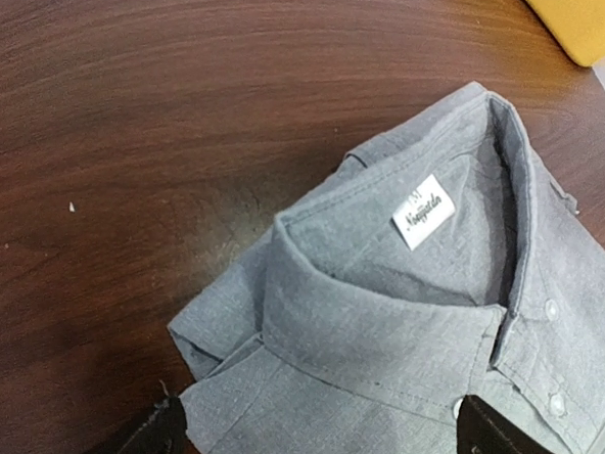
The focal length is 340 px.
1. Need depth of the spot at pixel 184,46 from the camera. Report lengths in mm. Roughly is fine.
176 millimetres
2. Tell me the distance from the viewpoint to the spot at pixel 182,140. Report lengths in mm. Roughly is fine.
159 millimetres
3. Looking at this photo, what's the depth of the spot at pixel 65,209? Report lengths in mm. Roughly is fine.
133 millimetres
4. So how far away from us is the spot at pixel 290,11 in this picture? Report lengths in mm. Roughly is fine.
209 millimetres
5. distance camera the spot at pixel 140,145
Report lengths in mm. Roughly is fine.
152 millimetres
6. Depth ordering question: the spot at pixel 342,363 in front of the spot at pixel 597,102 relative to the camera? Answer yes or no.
yes
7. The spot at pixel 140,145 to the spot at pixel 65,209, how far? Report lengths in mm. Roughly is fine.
47 millimetres
